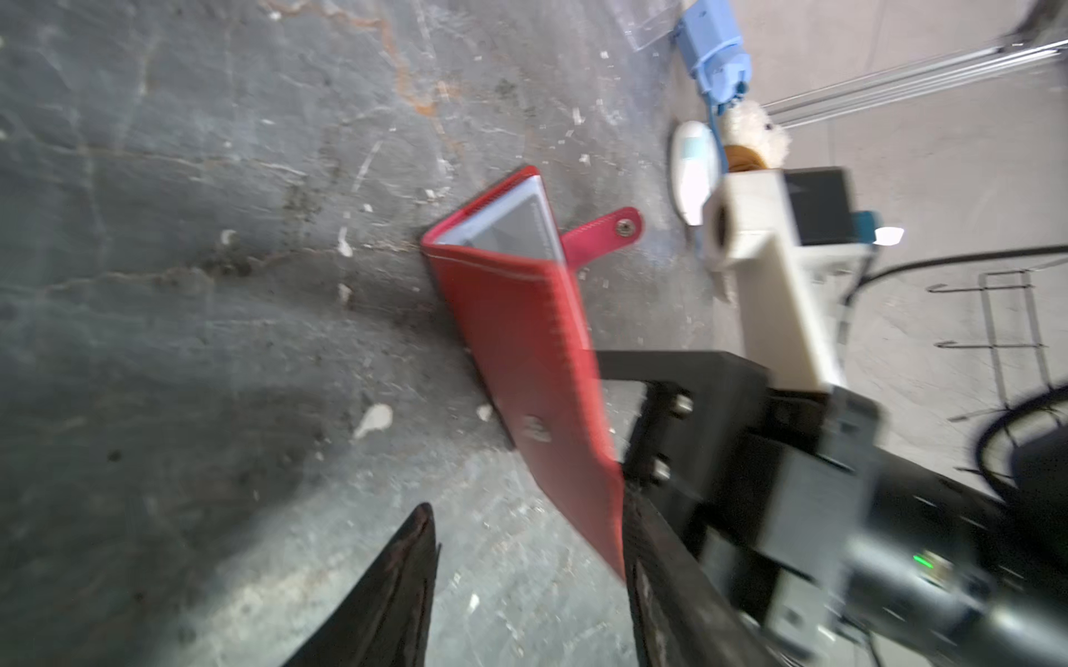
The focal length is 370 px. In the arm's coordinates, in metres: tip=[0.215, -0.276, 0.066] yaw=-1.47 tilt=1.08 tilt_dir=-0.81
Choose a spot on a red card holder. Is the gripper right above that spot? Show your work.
Red card holder: pixel (558, 448)
Where the gripper would land: (396, 492)
Gap right in the image ≈ 0.027 m
Gap up in the image ≈ 0.014 m
Image right, in the arm's axes = (cos(yaw), sin(yaw)) = (cos(-1.47), sin(-1.47)) = (0.101, -0.995)
Image up, in the arm's axes = (-sin(yaw), cos(yaw)) = (0.995, 0.101)
Move = gap right × image right + gap up × image up = 0.027 × (0.101, -0.995) + 0.014 × (0.995, 0.101) = (0.017, -0.025) m
New position = tip + move = (0.215, -0.276) + (0.017, -0.025) = (0.232, -0.301) m
Distance to move = √(0.017² + (-0.025)²) = 0.030 m
Lined up (within 0.02 m)? 0.030 ≥ 0.02, so no
